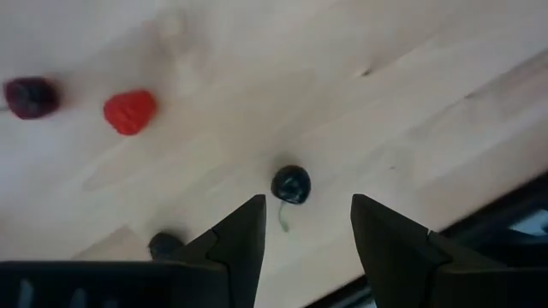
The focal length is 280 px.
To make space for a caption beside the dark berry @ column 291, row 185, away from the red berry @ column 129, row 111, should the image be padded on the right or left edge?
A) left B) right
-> B) right
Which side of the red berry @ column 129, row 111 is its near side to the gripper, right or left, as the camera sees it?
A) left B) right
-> B) right
